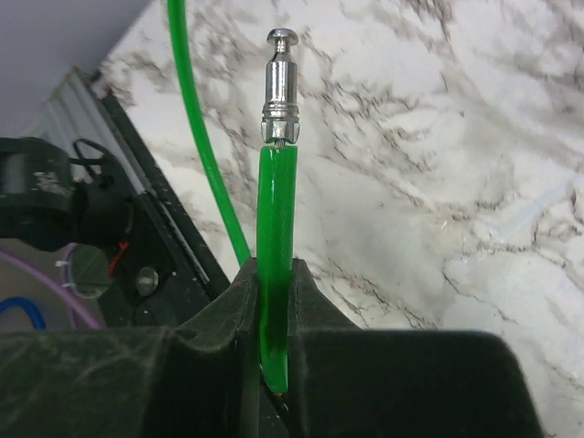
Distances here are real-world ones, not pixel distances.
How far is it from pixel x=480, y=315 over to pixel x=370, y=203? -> about 4.5in
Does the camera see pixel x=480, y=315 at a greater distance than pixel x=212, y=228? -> no
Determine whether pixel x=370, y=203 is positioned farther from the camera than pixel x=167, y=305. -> no
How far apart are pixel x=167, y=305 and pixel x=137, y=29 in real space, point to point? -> about 15.0in
